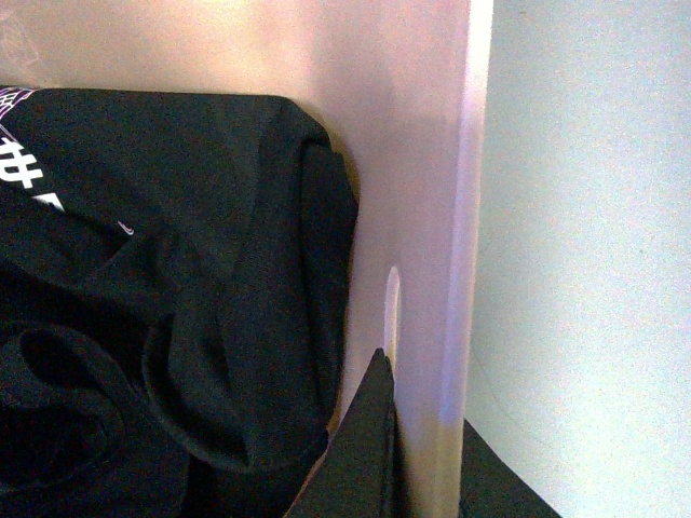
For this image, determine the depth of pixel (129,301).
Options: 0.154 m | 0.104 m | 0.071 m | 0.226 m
0.226 m

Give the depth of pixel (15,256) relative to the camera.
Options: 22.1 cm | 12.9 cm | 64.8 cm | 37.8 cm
22.1 cm

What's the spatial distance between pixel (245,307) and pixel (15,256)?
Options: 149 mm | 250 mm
149 mm

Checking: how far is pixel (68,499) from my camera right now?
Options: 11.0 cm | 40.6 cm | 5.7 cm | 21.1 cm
21.1 cm

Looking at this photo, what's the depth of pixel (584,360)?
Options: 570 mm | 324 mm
324 mm

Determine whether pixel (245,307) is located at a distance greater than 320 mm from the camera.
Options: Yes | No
No

